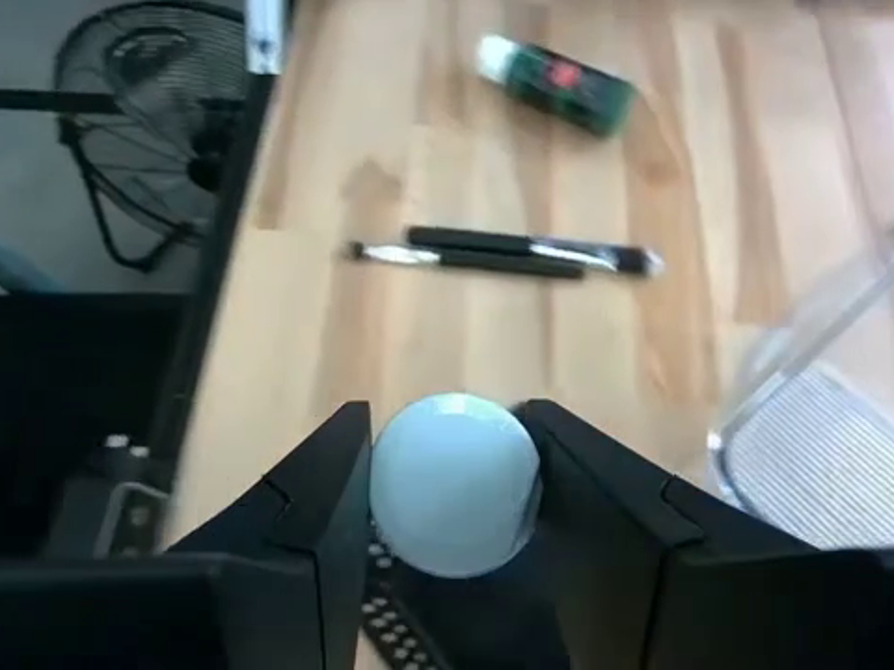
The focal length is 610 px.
Input: Let me know the depth of the white cap at (x=494, y=53). Use a full sentence.
Output: From where the picture was taken, the white cap at (x=494, y=53) is about 38.7 cm away.
Input: Longest visible extent of the green bottle at (x=552, y=82)? Use a full sentence.
Output: Based on the photo, the length of the green bottle at (x=552, y=82) is estimated at 10.2 cm.
